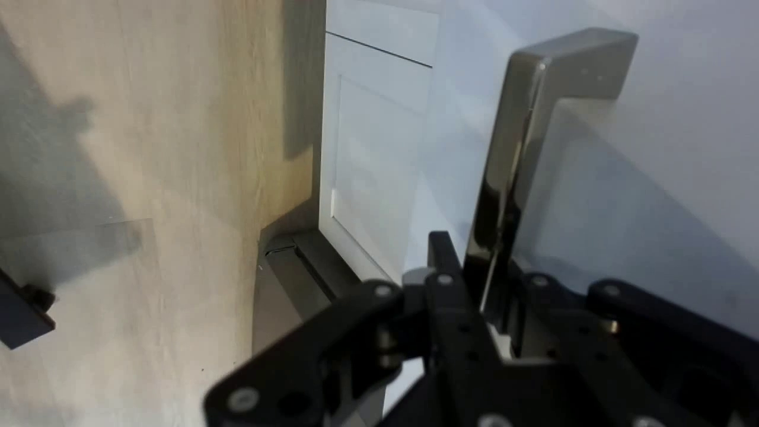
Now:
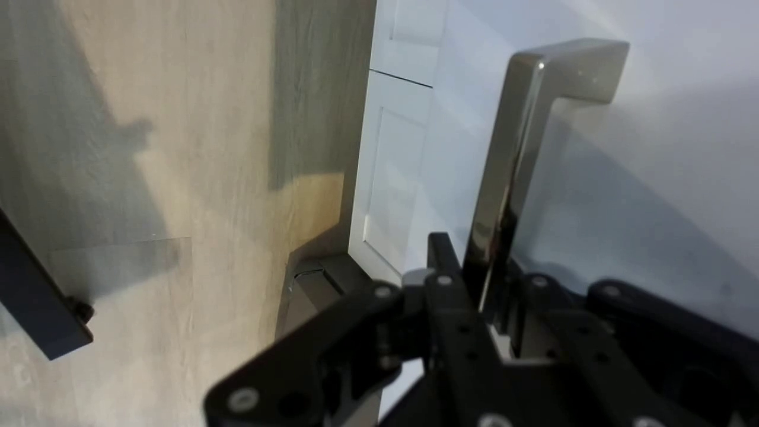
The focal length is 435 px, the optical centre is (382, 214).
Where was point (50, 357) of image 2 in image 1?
[10, 346]
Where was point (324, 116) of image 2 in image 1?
[285, 84]
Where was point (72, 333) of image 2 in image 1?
[30, 322]
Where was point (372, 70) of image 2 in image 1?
[328, 32]
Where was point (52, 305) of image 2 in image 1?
[4, 295]
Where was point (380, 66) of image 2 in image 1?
[336, 28]
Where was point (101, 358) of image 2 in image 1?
[71, 342]
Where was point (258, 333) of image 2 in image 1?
[235, 310]
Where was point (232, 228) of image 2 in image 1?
[195, 207]
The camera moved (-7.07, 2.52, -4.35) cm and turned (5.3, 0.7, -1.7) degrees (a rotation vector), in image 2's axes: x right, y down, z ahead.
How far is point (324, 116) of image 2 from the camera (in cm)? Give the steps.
Same point in image 1: (285, 84)
Lens distortion: small
Corrected for the turn = (285, 84) rotated by (-5.3, -0.7, 1.7) degrees = (285, 124)
Disparity in x = 285 - 324 = -39 px
Pixels from centre = 285 - 382 = -97 px
Depth = (focal length · move right - pixels from centre · move ahead) / disparity = (435 · (-7.07) - (-97) · (-4.35)) / (-39) = (-3075.45 - 421.95) / (-39) = -3497.4 / (-39) = 89.7 cm
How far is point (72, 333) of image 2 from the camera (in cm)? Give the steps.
Same point in image 1: (30, 322)
Lens distortion: small
Corrected for the turn = (30, 322) rotated by (-5.3, -0.7, 1.7) degrees = (8, 356)
Disparity in x = 8 - 72 = -64 px
Pixels from centre = 8 - 382 = -374 px
Depth = (focal length · move right - pixels from centre · move ahead) / disparity = (435 · (-7.07) - (-374) · (-4.35)) / (-64) = (-3075.45 - 1626.9) / (-64) = -4702.35 / (-64) = 73.5 cm
